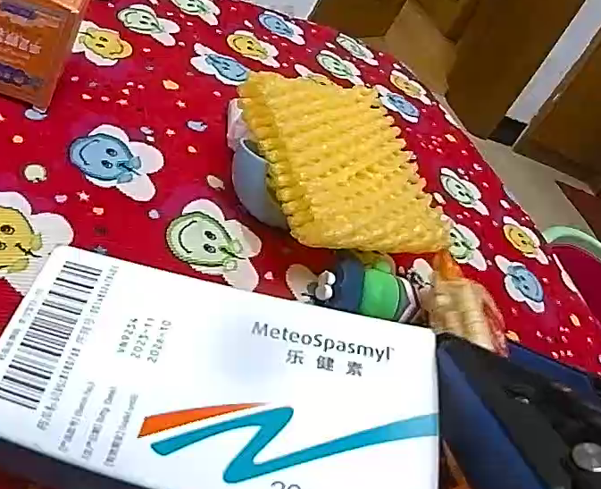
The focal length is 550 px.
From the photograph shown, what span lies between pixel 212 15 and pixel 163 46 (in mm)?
74

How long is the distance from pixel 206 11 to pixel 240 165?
18.4 cm

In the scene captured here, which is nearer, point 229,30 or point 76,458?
point 76,458

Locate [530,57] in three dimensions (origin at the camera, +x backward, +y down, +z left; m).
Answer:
(-1.935, -0.697, -0.923)

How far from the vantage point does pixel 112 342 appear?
103 mm

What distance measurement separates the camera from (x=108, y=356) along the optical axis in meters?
0.10

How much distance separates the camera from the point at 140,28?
27.6 centimetres

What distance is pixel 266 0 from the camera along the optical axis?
4.857 ft

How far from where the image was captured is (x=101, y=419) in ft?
0.30

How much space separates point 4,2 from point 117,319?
135 mm

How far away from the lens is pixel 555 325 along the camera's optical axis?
0.930ft

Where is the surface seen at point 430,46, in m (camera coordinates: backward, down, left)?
(-2.689, -1.006, -0.706)

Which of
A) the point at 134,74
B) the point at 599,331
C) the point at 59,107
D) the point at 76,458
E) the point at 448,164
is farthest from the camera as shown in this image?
the point at 448,164

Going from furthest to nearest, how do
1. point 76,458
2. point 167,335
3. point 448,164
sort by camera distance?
1. point 448,164
2. point 167,335
3. point 76,458

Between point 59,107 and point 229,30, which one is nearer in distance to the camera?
point 59,107

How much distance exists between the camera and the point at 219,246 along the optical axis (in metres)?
0.20

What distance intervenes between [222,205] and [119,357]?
0.12 meters

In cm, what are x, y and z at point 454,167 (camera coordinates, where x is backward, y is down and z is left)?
(-35.6, -4.9, -10.4)

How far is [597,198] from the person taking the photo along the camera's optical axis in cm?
251.2

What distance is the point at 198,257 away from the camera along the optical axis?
18.8 centimetres

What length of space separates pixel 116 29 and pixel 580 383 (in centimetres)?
27.7

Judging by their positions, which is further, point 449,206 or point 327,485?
point 449,206

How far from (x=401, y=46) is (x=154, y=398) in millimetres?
2548
